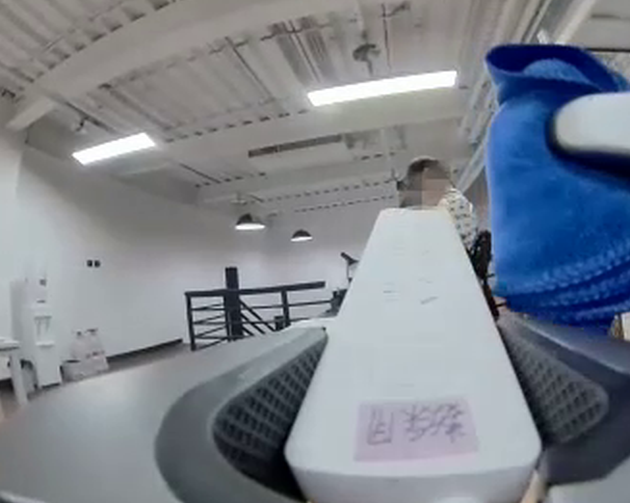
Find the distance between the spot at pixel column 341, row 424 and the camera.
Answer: ~8 cm
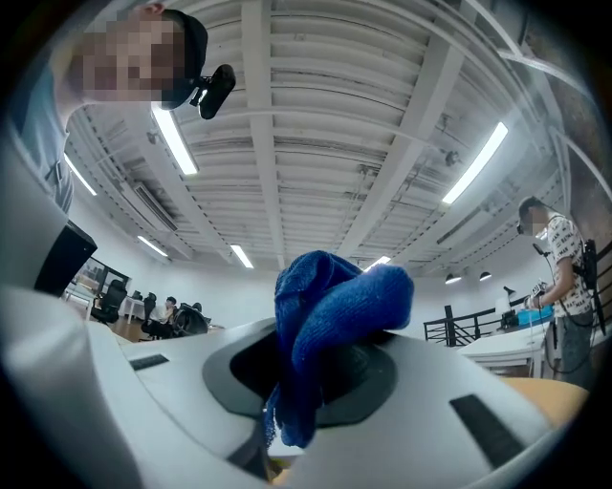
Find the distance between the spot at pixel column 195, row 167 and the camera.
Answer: ~120 cm
